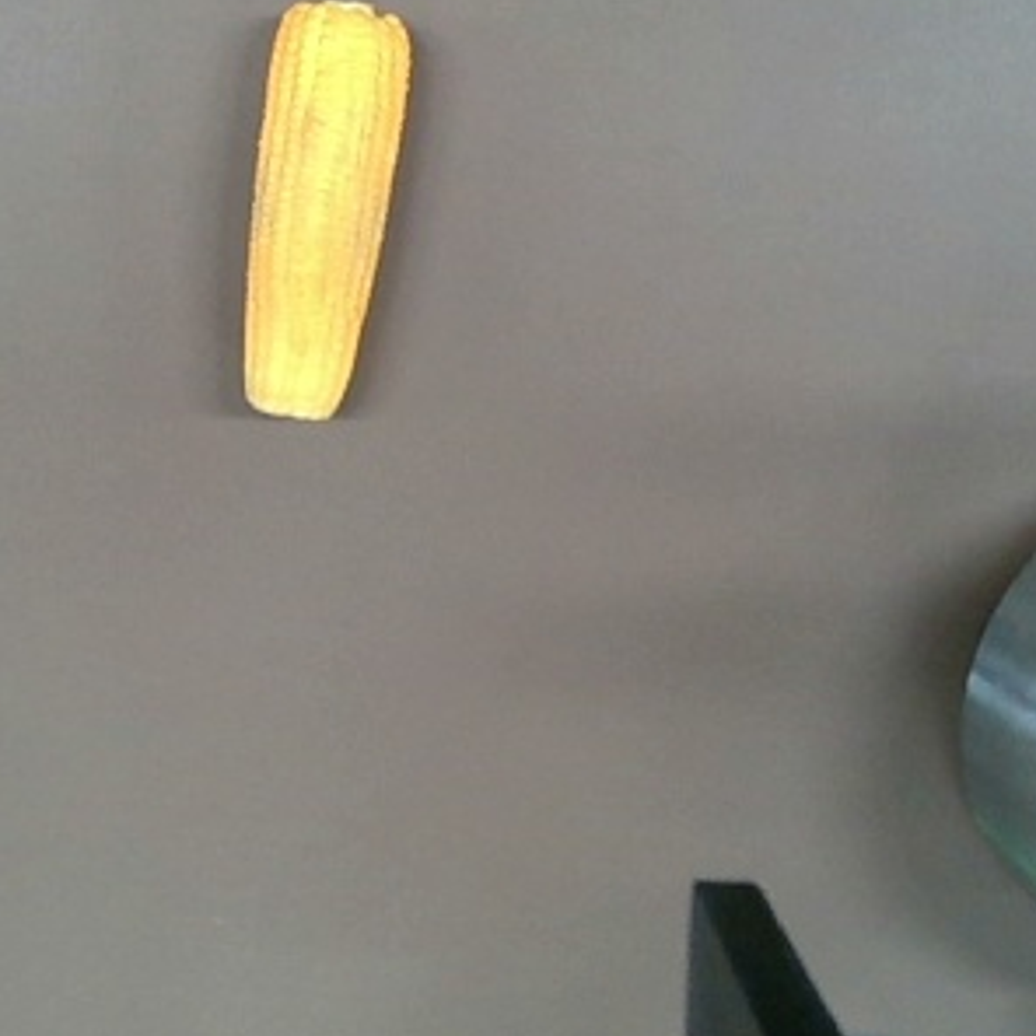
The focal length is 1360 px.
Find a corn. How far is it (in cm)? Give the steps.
Location: (334, 113)
Endpoints: (291, 414), (349, 5)
Apparent span = √((349 - 291)² + (414 - 5)²) = 413 px
True span ≈ 15.1 cm
Depth = focal length × true span / apparent span = 1360 × 15.1 / 413 = 49.7 cm
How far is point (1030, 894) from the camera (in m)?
0.61
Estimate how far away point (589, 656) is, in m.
0.58
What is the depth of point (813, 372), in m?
0.56
